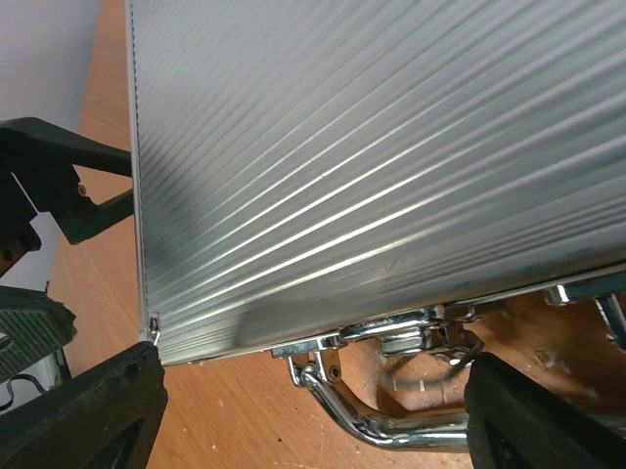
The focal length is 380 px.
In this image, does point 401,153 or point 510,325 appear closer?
point 401,153

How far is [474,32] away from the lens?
0.057m

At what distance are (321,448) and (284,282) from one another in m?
0.108

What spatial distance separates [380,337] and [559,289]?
0.129ft

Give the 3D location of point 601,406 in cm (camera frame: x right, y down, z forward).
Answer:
(7.0, 4.3, 9.2)

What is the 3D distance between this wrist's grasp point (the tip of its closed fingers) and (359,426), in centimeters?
4.7

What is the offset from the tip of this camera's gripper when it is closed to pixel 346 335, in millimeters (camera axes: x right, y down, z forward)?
(7, -8, -4)

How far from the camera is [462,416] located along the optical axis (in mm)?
110

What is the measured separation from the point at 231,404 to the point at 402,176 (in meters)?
0.188

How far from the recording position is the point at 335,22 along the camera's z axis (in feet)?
0.266

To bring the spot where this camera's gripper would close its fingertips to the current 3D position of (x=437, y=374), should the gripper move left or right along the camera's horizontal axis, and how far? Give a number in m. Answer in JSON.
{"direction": "right", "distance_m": 0.039}

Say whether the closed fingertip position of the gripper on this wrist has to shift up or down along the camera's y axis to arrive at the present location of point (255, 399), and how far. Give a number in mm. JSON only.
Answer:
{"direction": "down", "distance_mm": 52}

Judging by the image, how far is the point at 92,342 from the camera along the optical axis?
1.332 feet

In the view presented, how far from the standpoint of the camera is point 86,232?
203 mm

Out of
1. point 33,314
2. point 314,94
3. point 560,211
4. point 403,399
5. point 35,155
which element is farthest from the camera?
point 35,155

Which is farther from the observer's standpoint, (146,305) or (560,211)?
(146,305)

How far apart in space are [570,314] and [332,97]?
0.082 meters

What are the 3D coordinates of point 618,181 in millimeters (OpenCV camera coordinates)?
(35, -6, 43)

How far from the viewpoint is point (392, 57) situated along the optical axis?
6.8cm

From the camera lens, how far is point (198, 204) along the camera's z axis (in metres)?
0.120

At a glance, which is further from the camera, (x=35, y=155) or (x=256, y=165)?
(x=35, y=155)

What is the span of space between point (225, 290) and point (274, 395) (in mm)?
100

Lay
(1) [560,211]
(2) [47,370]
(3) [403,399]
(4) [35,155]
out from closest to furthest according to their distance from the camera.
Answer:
(1) [560,211], (3) [403,399], (4) [35,155], (2) [47,370]

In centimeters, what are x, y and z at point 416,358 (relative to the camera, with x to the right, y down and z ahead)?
(3.5, 4.3, 13.0)

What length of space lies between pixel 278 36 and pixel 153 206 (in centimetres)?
8.3

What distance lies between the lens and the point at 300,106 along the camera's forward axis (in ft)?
0.286

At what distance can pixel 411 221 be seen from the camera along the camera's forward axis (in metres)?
0.063
